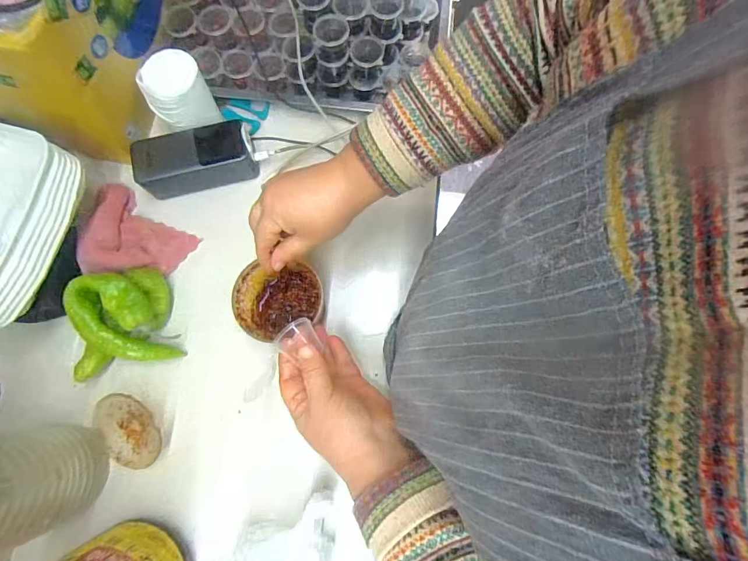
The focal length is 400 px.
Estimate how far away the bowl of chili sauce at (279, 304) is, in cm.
43.1
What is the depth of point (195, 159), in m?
0.448
